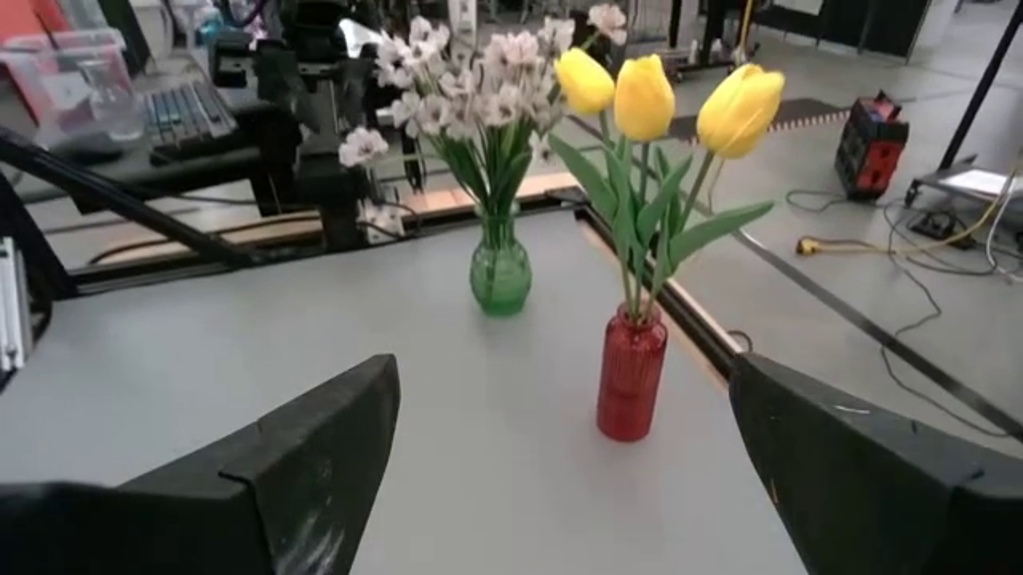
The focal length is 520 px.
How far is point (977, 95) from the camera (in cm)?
266.9
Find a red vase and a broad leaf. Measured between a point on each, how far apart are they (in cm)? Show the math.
Red vase: pixel (633, 341), depth ~ 41.8 cm
Broad leaf: pixel (581, 166), depth ~ 37.1 cm
Offset in the image plane ~ 13.8 cm
Depth offset = 41.8 - 37.1 = 4.7 cm
Distance = sqrt(offset in the image plane**2 + depth offset**2) = sqrt(13.8**2 + 4.7**2) = 14.6 cm
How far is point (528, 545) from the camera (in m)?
0.400
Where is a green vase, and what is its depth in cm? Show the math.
Location: (499, 270)
Opposite edges: (472, 261), (528, 261)
Apparent size = 528 - 472 = 56 px
Physical size ~ 6.5 cm
Depth = focal length * physical size / apparent size = 520 * 6.5 / 56 = 60.4 cm
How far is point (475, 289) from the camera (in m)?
0.615
